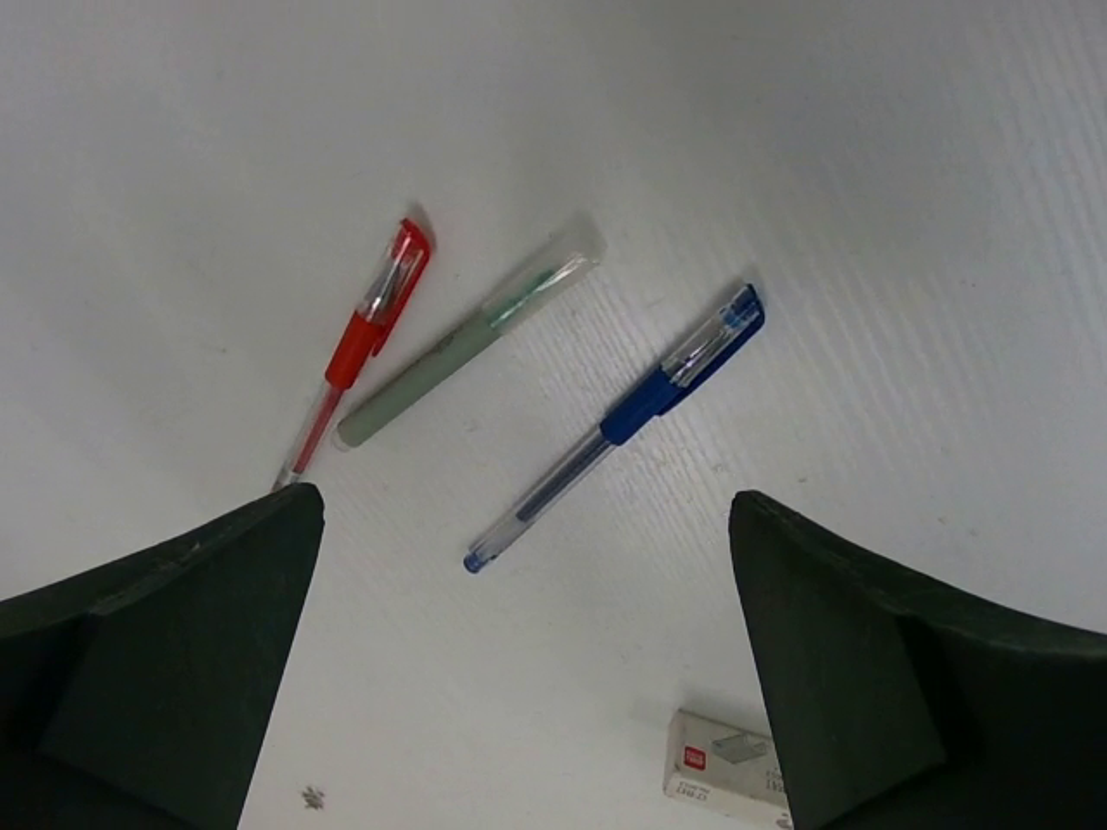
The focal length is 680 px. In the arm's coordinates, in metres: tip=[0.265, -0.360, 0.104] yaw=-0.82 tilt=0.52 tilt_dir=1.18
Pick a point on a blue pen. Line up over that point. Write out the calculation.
Blue pen: at (723, 332)
Where the gripper would land: (588, 382)
Gap right in the picture ~ 0.042 m
Gap up in the picture ~ 0.021 m
Picture right, in the arm's axes = (cos(yaw), sin(yaw)) = (cos(-0.82), sin(-0.82)) = (0.682, -0.731)
Picture up, in the arm's axes = (-sin(yaw), cos(yaw)) = (0.731, 0.682)
Move = gap right * picture right + gap up * picture up = 0.042 * (0.682, -0.731) + 0.021 * (0.731, 0.682) = (0.044, -0.016) m
Goal = tip + move = (0.265, -0.360) + (0.044, -0.016) = (0.309, -0.376) m
Distance to move = sqrt(0.044**2 + (-0.016)**2) = 0.047 m
Lined up before the move (within 0.02 m)? 0.047 >= 0.02, so no
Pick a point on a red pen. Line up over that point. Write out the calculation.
Red pen: at (374, 319)
Where the gripper would land: (588, 382)
Gap right in the picture ~ -0.069 m
Gap up in the picture ~ 0.020 m
Picture right, in the arm's axes = (cos(yaw), sin(yaw)) = (cos(-0.82), sin(-0.82)) = (0.682, -0.731)
Picture up, in the arm's axes = (-sin(yaw), cos(yaw)) = (0.731, 0.682)
Move = gap right * picture right + gap up * picture up = -0.069 * (0.682, -0.731) + 0.020 * (0.731, 0.682) = (-0.032, 0.064) m
Goal = tip + move = (0.265, -0.360) + (-0.032, 0.064) = (0.233, -0.296) m
Distance to move = sqrt((-0.032)**2 + 0.064**2) = 0.072 m
Lined up before the move (within 0.02 m)? 0.072 >= 0.02, so no
